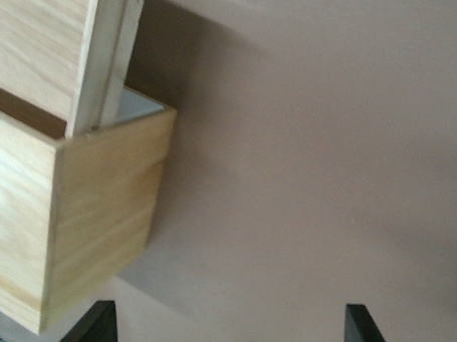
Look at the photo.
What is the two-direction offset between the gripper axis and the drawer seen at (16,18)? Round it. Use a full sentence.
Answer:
Move the gripper 24 cm to the left and 19 cm up.
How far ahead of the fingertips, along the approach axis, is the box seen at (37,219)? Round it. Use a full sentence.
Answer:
The forward distance from the fingertips along the approach axis to the box seen at (37,219) is 23 cm.
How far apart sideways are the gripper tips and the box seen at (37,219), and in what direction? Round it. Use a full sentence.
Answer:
The horizontal offset in the image from the tool tip to the box seen at (37,219) is 21 cm to the left.
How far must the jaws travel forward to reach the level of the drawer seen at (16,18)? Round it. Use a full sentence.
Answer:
Ignoring sideways offset, the drawer seen at (16,18) is ahead of the fingertips along the gripper's axis by 26 cm.
